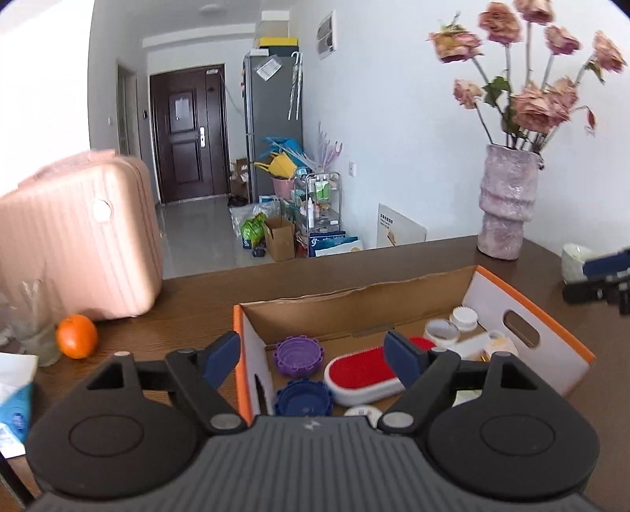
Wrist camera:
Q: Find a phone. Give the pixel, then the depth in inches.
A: No phone in this image.
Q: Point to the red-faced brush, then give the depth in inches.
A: 364,371, 10.6 in
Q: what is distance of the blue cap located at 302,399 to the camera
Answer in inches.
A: 9.9 in.
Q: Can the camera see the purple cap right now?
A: Yes.
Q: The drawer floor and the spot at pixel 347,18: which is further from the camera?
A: Not in the image.
